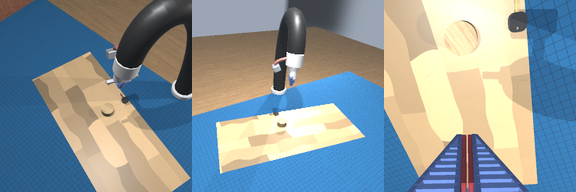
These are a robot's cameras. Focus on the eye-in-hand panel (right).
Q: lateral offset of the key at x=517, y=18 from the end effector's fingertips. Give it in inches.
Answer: About 2.9 inches to the right.
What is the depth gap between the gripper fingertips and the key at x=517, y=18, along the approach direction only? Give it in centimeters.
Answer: 19.2 centimeters or so.
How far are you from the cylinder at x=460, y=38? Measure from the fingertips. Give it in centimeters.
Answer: It's 18.0 centimeters.
